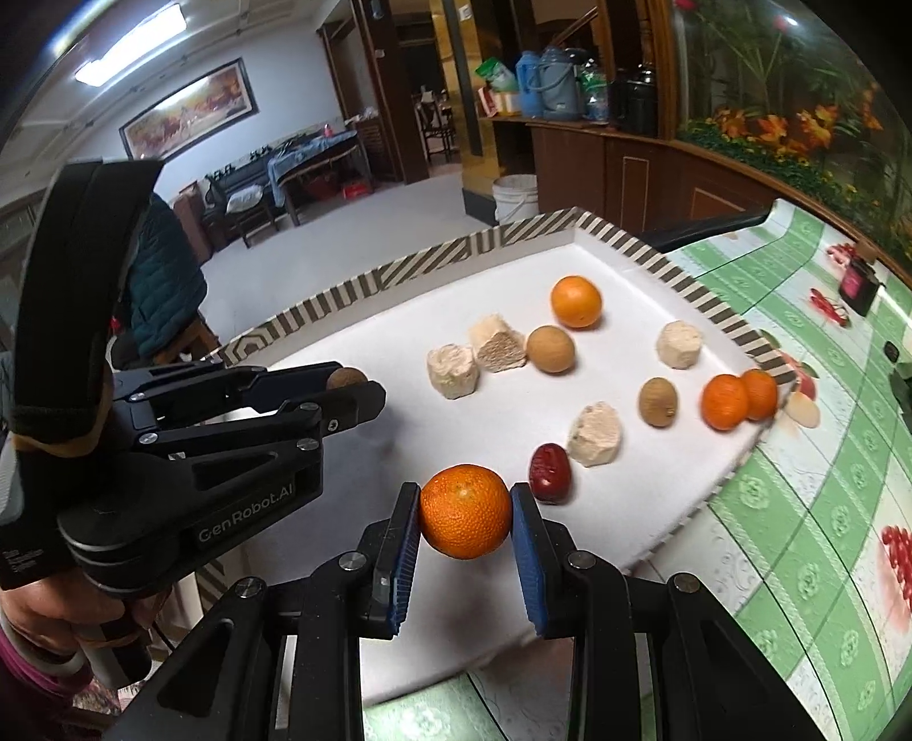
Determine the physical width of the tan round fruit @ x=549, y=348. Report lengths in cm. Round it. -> About 3 centimeters, judging by the image.
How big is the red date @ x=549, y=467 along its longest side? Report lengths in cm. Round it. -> My estimate is 3 centimeters.
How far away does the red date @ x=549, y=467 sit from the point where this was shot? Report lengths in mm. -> Close to 148 millimeters.
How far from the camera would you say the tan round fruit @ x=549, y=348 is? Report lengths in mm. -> The depth is 187 millimeters.
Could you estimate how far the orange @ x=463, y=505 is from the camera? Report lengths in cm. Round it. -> Approximately 11 centimeters.
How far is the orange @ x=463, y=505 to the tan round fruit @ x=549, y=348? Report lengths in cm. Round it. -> They're about 11 centimeters apart.
